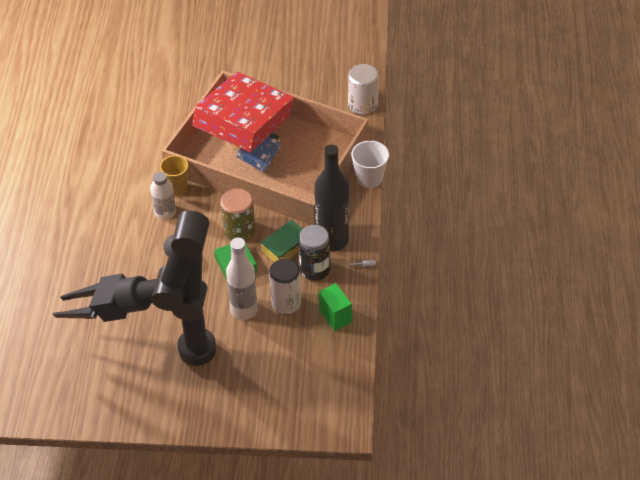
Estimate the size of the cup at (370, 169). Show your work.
Actual size ≈ 10.9 cm
Edges: (370, 141), (370, 187)
Size in pixels = 187 - 141 = 46 px
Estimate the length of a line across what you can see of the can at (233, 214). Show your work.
Actual size ≈ 7.0 cm
Edges: (222, 216), (253, 213)
Size in pixels = sqrt((253 - 222)^2 + (216 - 213)^2) = 31 px
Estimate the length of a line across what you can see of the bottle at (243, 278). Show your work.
Actual size ≈ 5.9 cm
Edges: (227, 280), (254, 277)
Size in pixels = sqrt((254 - 227)^2 + (280 - 277)^2) = 27 px
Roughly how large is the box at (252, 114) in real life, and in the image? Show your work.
Actual size ≈ 17.9 cm
Edges: (208, 95), (277, 126)
Size in pixels = sqrt((277 - 208)^2 + (126 - 95)^2) = 76 px
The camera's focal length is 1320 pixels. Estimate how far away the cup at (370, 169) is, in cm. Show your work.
Distance = focal length * actual size / size in pixels = 1320 * 10.9 / 46 = 312.8 cm
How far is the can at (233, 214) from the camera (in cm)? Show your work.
Distance = focal length * actual size / size in pixels = 1320 * 7.0 / 31 = 298.1 cm
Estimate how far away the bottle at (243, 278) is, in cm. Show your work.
Distance = focal length * actual size / size in pixels = 1320 * 5.9 / 27 = 288.4 cm
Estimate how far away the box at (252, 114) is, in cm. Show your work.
Distance = focal length * actual size / size in pixels = 1320 * 17.9 / 76 = 310.9 cm
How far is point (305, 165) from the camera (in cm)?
316.8
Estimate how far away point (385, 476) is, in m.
3.538
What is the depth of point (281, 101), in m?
3.150
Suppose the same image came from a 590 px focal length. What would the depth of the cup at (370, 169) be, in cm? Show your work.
Distance = focal length * actual size / size in pixels = 590 * 10.9 / 46 = 139.8 cm
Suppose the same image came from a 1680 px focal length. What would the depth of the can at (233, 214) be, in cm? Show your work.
Distance = focal length * actual size / size in pixels = 1680 * 7.0 / 31 = 379.4 cm
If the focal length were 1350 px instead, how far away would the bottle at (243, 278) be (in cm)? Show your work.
Distance = focal length * actual size / size in pixels = 1350 * 5.9 / 27 = 295.0 cm
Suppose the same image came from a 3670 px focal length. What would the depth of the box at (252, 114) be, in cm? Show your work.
Distance = focal length * actual size / size in pixels = 3670 * 17.9 / 76 = 864.4 cm
